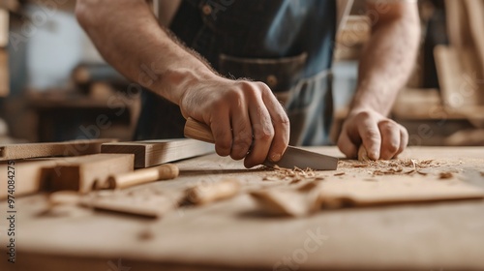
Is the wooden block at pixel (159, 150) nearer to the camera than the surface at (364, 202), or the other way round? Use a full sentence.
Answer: Measured from the camera, the closer of the surface at (364, 202) and the wooden block at pixel (159, 150) is the surface at (364, 202).
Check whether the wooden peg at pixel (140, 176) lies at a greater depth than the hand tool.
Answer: nope
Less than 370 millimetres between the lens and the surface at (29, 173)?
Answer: nope
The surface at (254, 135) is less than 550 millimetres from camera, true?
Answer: nope
